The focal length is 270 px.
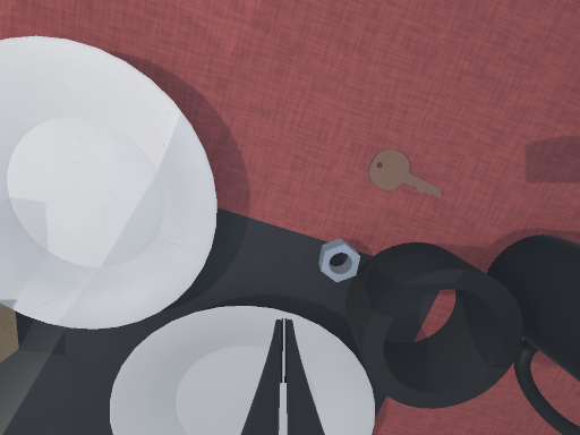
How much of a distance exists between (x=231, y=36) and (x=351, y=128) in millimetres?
95

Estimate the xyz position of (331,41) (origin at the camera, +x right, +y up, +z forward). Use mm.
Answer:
(26, 111, 172)

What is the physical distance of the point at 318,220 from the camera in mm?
200

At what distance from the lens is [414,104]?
7.21 inches

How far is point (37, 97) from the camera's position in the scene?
0.545 ft

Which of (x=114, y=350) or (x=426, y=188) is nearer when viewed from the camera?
(x=426, y=188)

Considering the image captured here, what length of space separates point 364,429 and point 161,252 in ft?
0.71

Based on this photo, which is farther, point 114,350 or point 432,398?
point 114,350

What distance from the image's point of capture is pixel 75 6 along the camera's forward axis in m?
0.16

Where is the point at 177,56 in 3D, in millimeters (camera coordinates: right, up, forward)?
(-71, 101, 172)

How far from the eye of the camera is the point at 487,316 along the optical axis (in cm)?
18.3

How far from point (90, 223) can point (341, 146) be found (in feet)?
0.60

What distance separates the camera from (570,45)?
177mm

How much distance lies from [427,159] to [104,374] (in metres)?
0.30

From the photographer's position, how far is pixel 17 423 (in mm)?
235

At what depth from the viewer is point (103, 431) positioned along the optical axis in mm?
240
